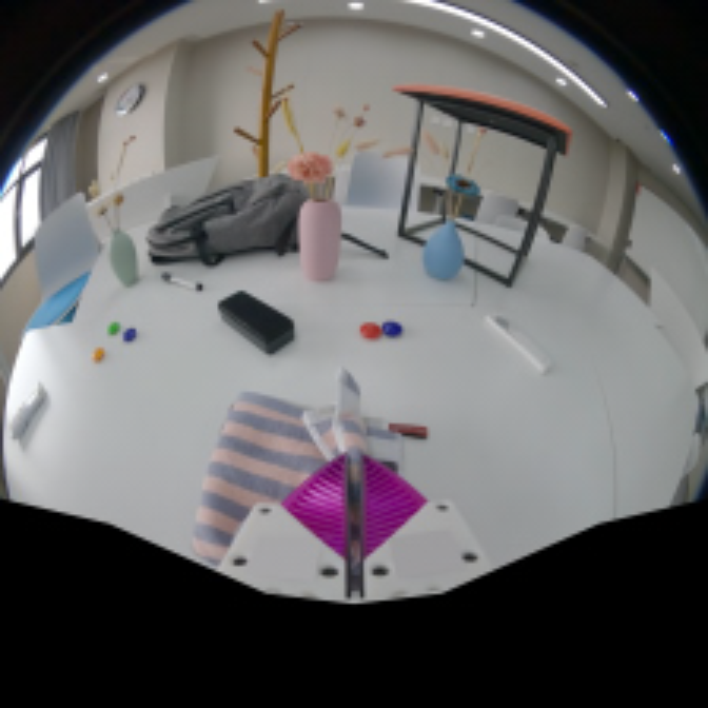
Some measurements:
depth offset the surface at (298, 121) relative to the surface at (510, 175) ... -0.4 metres.
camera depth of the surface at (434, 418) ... 0.3 metres.
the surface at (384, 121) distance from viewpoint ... 1.8 metres.
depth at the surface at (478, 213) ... 1.9 metres.
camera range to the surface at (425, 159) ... 2.1 metres.
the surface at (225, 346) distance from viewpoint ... 0.4 metres.
